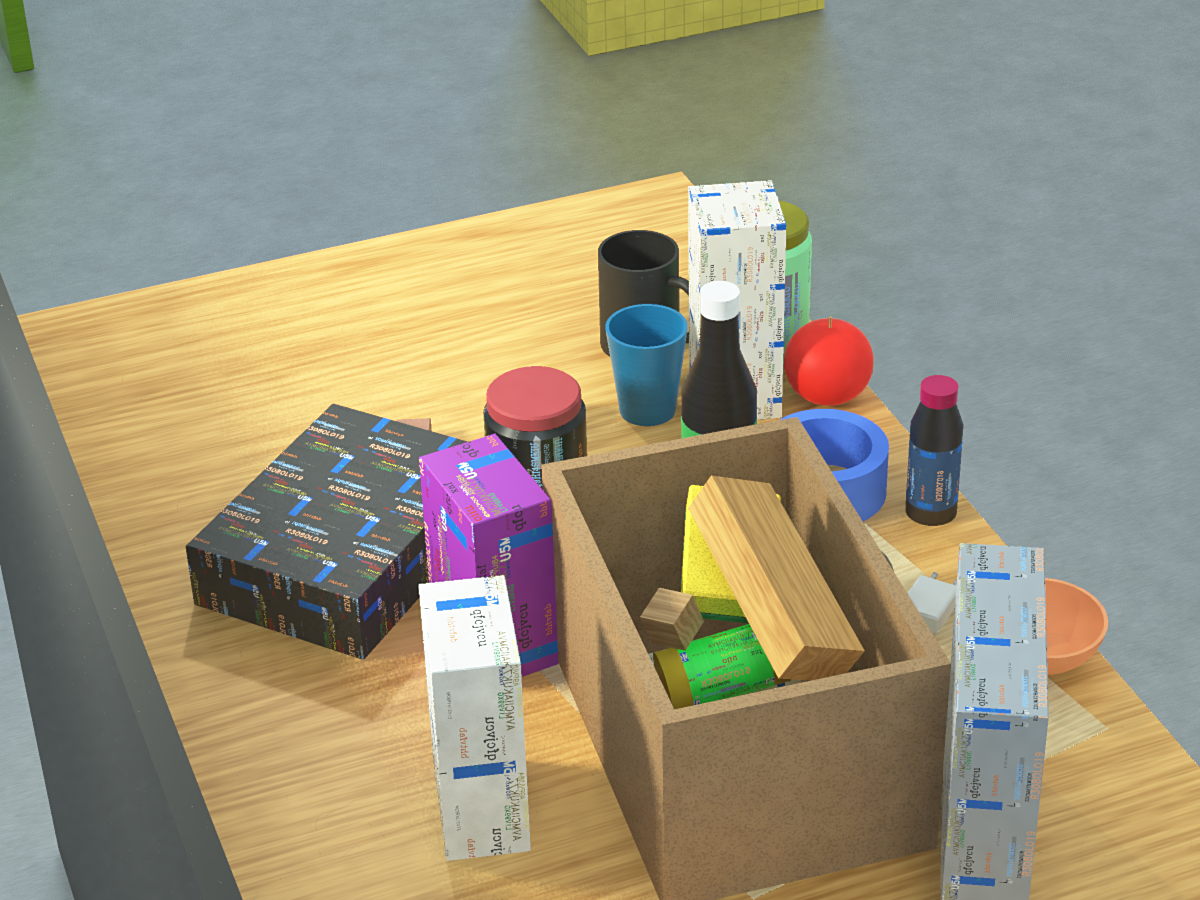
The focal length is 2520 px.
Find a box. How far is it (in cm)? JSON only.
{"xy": [476, 717], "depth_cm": 169.4}
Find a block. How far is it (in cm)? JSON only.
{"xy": [775, 579], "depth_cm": 172.5}
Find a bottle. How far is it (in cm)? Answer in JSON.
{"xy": [934, 453], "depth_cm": 202.5}
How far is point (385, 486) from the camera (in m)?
2.03
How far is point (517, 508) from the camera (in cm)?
183.5
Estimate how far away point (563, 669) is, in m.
1.92
